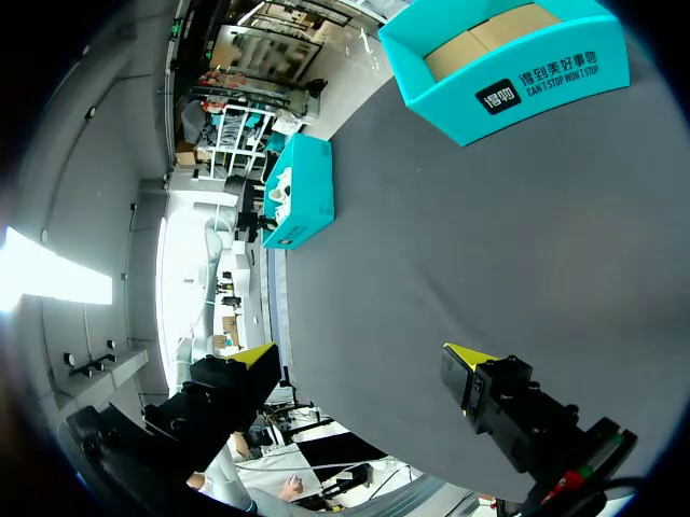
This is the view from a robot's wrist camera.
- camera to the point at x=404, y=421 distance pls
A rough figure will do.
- roughly 0.40 meters
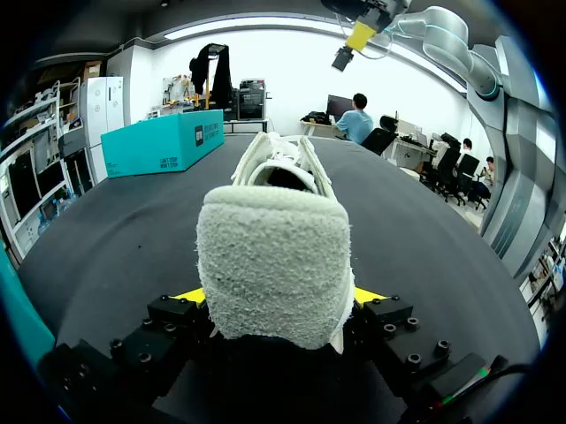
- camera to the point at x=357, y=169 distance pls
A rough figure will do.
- roughly 0.47 meters
